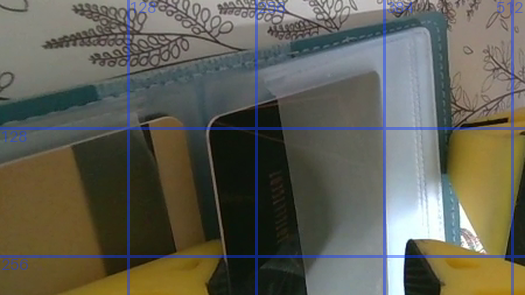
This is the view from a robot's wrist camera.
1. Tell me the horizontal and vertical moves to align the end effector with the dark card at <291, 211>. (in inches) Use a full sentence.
The sideways and vertical offset from the gripper's axis to the dark card at <291, 211> is 0.3 inches left and 0.3 inches up.
